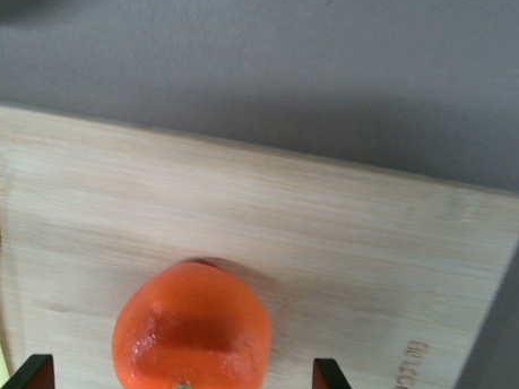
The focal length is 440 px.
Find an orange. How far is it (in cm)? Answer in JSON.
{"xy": [191, 335], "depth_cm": 18.5}
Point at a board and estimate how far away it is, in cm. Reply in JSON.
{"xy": [374, 267], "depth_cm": 21.9}
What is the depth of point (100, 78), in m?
0.21
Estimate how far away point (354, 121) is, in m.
0.21
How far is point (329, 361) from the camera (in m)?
0.15
